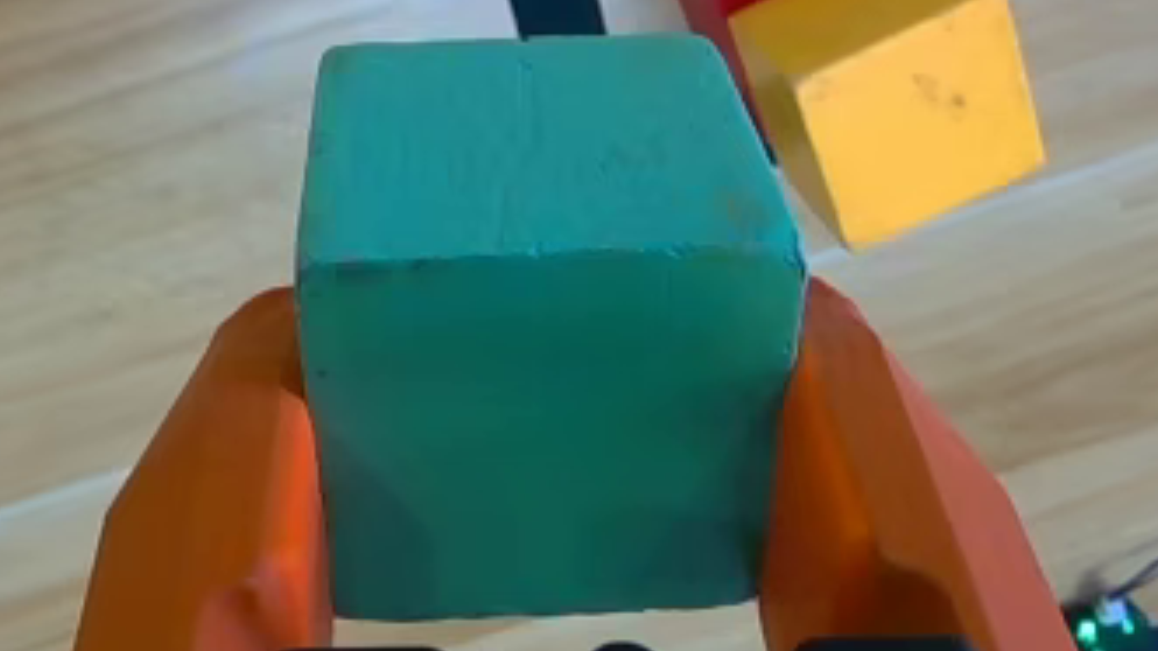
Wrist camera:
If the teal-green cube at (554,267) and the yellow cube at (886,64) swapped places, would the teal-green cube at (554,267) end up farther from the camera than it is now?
yes
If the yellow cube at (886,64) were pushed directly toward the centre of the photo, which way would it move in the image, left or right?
left
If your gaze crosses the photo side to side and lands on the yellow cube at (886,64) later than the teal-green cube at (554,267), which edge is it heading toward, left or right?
right
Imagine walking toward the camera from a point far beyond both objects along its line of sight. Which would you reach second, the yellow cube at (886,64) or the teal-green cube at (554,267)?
the teal-green cube
